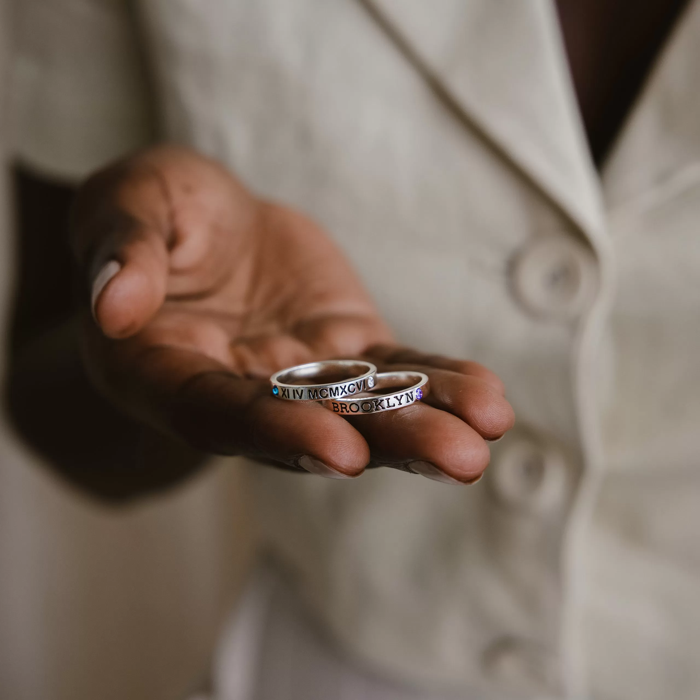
> What width must the gripper clear to close on the jacket button seen at (555,277) in cm?
2.1 cm
> what length is the second silver ring seen at (388,395)
Give it in cm.
2.0 cm
> Sanity check: how long is the silver ring seen at (321,371) really in cm?
2.2 cm
